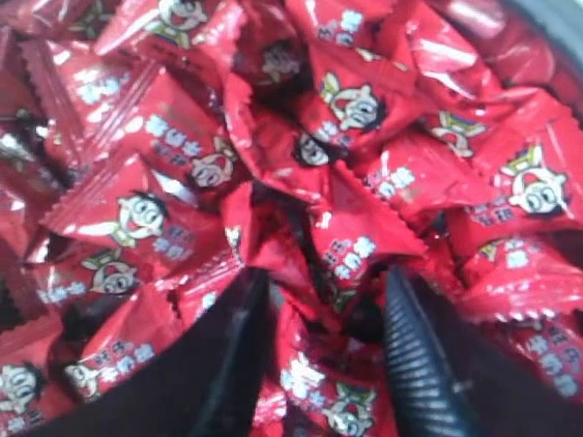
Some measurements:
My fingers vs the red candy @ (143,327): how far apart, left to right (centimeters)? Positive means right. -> -5.1
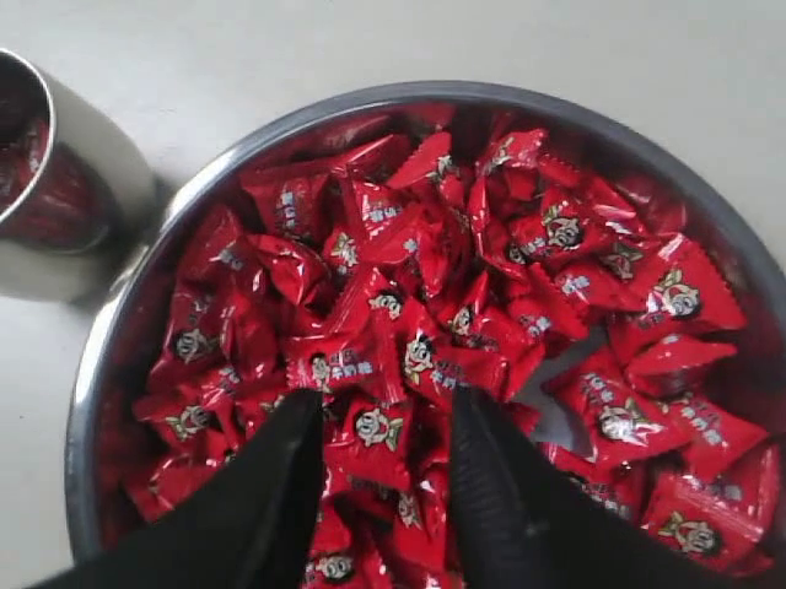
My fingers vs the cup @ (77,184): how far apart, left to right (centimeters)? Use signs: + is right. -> -9.7
